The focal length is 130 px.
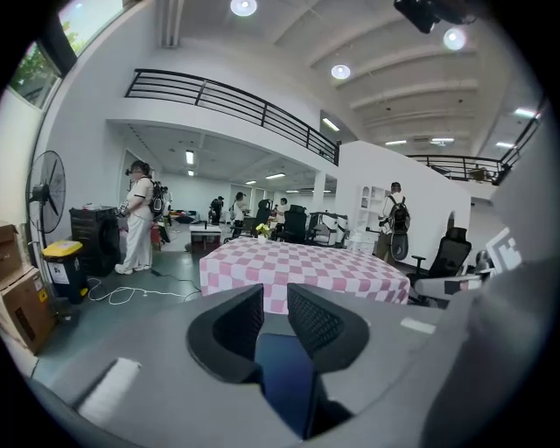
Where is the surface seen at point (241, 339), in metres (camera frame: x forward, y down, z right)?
(0.064, 0.073, -0.021)

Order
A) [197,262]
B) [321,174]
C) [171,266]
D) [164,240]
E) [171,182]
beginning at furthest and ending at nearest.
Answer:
[171,182] → [321,174] → [164,240] → [197,262] → [171,266]

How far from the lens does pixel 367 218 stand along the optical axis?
2.943 metres

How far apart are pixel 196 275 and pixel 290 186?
546.7 centimetres

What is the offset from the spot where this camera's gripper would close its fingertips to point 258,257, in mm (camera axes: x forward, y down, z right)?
(629, 155, -109)

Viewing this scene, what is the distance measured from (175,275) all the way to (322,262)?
1.941m

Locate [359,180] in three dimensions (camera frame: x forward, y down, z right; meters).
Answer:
(3.465, -1.230, 2.491)

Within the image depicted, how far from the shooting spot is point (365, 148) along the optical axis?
132.25 inches

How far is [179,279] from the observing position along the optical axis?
144.7cm

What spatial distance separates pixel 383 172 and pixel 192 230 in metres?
4.834

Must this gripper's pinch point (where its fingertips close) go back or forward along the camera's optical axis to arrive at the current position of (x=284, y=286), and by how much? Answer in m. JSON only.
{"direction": "forward", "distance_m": 0.469}

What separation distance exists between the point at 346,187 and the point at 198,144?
4.589 m

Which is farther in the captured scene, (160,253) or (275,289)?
(160,253)

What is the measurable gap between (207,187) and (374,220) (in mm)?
6784

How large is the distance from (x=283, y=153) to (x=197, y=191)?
4.818 metres

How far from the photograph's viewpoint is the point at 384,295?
1.772 ft

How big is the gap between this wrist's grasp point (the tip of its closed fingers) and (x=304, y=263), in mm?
665

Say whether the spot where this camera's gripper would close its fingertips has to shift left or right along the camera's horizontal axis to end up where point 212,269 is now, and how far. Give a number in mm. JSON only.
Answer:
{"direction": "left", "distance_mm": 330}

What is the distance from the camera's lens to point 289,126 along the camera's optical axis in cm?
311.6

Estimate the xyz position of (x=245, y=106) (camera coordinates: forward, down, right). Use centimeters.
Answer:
(241.5, -266.6, -70.4)

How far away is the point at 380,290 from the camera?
0.538 metres

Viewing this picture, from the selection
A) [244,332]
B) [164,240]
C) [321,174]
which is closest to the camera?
[244,332]

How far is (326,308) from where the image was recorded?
0.064m

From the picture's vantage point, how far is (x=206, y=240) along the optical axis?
2.638 metres

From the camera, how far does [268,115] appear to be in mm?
2769

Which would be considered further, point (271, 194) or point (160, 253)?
point (271, 194)

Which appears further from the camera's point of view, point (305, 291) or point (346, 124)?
point (346, 124)
